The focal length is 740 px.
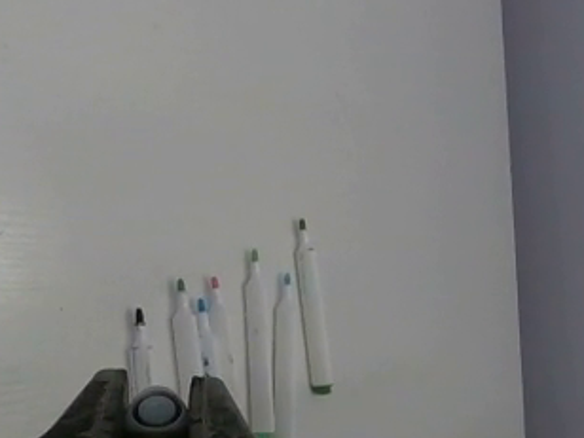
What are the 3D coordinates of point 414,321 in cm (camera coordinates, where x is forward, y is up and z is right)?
(57.4, -7.8, 9.1)

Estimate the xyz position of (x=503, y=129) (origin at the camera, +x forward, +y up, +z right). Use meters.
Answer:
(0.742, 0.081, 0.195)

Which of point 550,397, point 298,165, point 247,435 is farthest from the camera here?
point 550,397

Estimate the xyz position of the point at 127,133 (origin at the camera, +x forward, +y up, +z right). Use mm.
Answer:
(373, 43, -83)

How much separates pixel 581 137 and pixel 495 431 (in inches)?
11.54

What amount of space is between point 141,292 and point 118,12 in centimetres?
14.1

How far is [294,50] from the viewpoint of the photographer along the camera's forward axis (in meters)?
0.492

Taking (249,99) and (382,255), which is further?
(382,255)

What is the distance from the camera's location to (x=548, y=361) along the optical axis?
0.760 m

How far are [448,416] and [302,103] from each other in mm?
284

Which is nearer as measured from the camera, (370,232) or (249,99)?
(249,99)

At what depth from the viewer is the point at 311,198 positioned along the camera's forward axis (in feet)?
1.605

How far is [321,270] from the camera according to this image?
48.8 cm

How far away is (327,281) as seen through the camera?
0.492 m

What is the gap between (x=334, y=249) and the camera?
1.648ft

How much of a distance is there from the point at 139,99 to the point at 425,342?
316 millimetres

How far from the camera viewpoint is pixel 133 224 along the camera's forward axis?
1.206ft

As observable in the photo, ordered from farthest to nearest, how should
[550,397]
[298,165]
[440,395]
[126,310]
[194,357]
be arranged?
[550,397] → [440,395] → [298,165] → [194,357] → [126,310]

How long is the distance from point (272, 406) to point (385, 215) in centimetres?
18.8

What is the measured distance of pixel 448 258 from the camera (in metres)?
0.629

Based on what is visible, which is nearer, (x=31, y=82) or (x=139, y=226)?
(x=31, y=82)

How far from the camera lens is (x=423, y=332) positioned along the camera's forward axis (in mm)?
586

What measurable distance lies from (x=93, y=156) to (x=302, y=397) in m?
0.204
